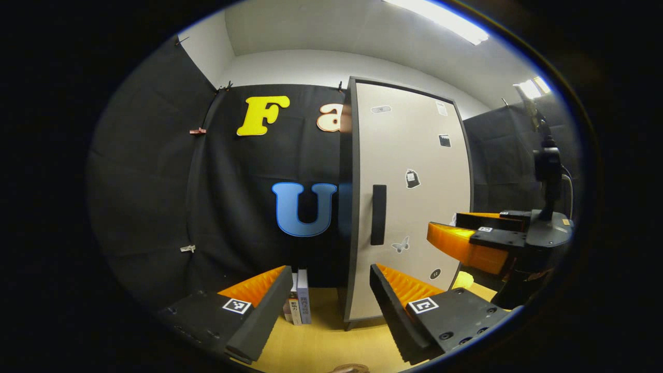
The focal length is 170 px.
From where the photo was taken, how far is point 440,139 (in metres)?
0.374

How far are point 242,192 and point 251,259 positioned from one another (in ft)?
1.352

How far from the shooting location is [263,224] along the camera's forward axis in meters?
0.776

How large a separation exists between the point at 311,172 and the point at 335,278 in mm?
671

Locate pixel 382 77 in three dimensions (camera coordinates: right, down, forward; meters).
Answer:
(0.457, -1.088, 1.076)

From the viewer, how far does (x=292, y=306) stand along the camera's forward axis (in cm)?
41.1

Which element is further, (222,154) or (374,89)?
(222,154)

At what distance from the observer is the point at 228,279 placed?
27.34 inches

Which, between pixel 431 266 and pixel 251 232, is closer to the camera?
pixel 431 266

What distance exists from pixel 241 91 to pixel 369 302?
1.407 meters

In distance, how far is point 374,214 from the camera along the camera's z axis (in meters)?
0.337

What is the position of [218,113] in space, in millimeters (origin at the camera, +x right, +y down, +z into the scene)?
(-692, -535, 769)

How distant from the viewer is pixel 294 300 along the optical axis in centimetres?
41.5

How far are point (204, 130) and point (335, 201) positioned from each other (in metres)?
0.914

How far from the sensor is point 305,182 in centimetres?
82.8

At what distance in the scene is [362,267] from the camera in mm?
362

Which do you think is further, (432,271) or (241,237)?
(241,237)

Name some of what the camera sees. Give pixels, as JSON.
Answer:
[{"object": "light wooden bench", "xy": [320, 337]}]
